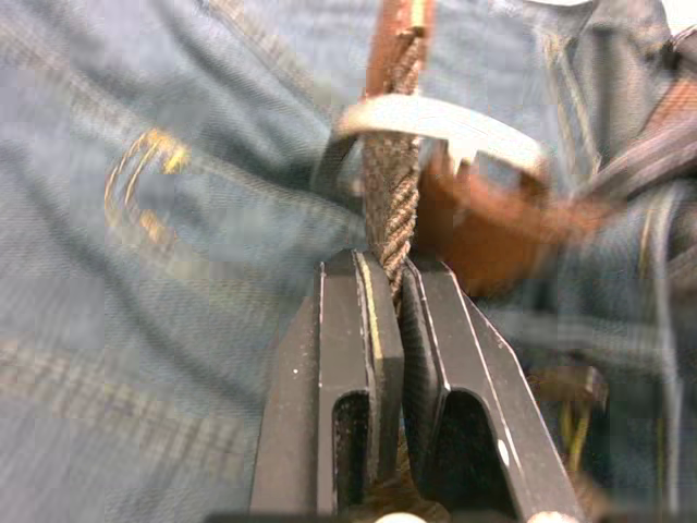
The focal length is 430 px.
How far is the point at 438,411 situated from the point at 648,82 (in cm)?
26.4

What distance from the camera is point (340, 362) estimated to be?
6.1 cm

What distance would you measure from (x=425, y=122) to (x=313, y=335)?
0.04 meters

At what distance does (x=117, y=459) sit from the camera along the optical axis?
10.5cm

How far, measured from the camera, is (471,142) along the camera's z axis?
7.4 cm

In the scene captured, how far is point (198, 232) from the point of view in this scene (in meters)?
0.14

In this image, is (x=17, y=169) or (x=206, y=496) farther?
(x=17, y=169)

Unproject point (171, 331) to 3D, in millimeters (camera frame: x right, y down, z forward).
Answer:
(-50, 20, 122)

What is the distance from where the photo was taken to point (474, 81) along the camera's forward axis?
22.1 cm

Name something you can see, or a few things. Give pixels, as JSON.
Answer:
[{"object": "silvery buckle", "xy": [442, 125]}]

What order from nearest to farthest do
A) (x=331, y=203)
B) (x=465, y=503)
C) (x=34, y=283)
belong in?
(x=465, y=503) < (x=34, y=283) < (x=331, y=203)

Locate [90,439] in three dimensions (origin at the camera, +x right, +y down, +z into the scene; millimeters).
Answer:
(-64, 44, 106)

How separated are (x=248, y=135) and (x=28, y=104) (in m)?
0.08

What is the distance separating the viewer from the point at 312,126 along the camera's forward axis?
6.86 inches

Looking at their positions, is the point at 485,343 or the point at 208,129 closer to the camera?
the point at 485,343

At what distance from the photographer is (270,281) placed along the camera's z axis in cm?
13.5

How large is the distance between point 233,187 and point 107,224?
4.2 cm

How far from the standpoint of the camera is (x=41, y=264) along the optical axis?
125 millimetres
